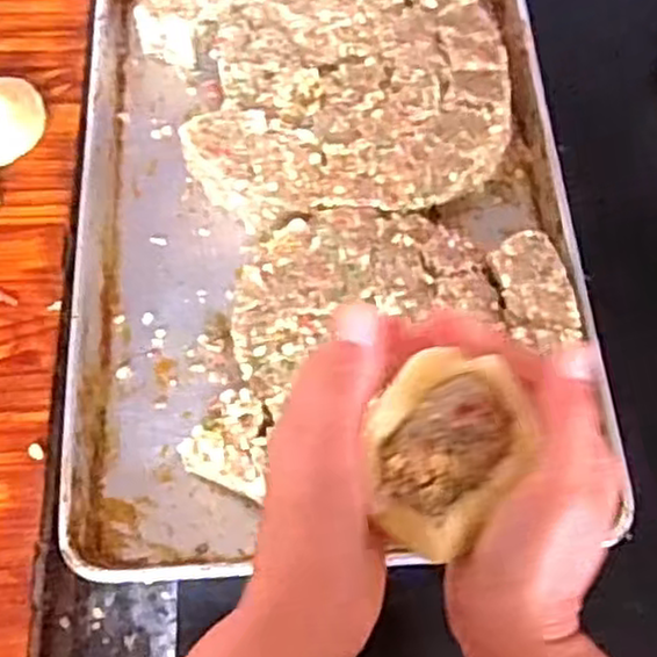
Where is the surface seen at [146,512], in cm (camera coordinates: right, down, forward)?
(-13.6, 13.8, 62.9)

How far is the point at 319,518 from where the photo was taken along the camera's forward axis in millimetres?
309

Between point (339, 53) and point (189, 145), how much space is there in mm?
161

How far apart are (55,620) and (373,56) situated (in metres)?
0.530

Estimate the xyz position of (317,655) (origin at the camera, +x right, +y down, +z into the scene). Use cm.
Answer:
(-0.4, 12.0, 30.8)

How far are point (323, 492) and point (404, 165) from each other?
0.442 meters

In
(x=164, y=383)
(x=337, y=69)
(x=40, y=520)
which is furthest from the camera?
(x=337, y=69)

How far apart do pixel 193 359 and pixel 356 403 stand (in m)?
0.374

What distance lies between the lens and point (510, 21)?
80.2cm

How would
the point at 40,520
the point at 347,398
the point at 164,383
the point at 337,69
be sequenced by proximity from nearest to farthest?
the point at 347,398 < the point at 40,520 < the point at 164,383 < the point at 337,69

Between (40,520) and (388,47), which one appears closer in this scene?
(40,520)

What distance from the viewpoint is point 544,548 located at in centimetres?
32.3

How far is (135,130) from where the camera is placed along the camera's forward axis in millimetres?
770

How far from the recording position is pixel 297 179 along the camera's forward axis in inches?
27.15

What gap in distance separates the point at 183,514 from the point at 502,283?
30.1 centimetres

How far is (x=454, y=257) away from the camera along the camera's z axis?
0.663 meters

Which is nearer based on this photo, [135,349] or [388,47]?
[135,349]

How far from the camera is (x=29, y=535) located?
58.6cm

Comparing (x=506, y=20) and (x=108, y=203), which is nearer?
(x=108, y=203)

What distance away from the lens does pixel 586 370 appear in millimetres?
630

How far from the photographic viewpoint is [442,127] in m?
0.716

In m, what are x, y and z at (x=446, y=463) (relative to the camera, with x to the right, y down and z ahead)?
(0.049, 0.056, 0.343)

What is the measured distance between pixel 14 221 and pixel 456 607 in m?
0.506
